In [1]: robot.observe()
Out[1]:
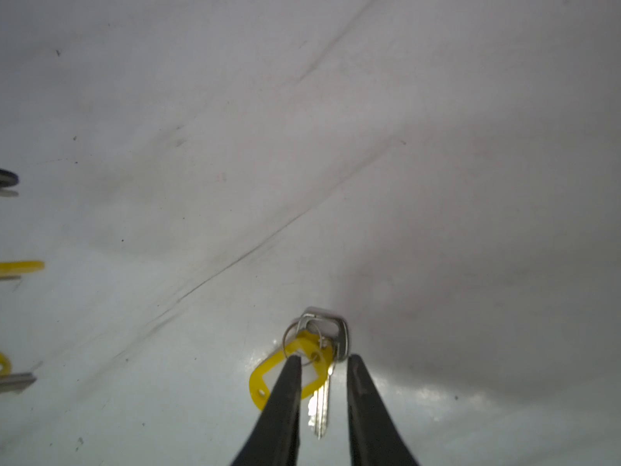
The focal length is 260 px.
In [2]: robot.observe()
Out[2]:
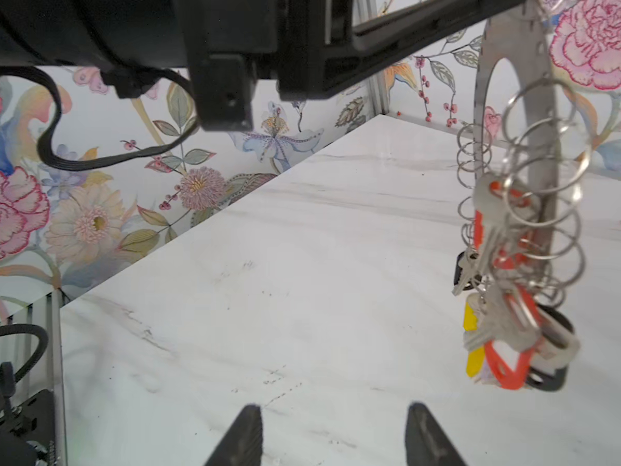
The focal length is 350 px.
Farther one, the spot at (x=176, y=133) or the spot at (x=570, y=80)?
The spot at (x=176, y=133).
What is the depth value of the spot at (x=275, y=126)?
Approx. 73.0 centimeters.
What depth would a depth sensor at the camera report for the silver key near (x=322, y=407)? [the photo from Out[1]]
Approx. 12.6 centimeters.
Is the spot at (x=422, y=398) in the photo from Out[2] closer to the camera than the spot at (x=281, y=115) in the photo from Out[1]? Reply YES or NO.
NO.
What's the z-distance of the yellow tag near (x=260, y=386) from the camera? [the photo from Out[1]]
Approx. 13.3 centimeters.
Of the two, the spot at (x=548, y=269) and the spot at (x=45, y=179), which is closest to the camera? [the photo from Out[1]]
The spot at (x=548, y=269).
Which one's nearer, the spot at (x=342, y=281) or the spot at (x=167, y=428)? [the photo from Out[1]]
The spot at (x=342, y=281).
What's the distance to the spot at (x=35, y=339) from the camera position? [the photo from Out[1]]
Approx. 18.1 centimeters.
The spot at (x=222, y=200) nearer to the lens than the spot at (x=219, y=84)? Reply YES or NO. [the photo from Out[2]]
NO.
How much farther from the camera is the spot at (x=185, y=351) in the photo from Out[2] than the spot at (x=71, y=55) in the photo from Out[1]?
27.9 centimeters.
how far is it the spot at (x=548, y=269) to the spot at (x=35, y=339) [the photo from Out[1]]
Approx. 28.7 centimeters.
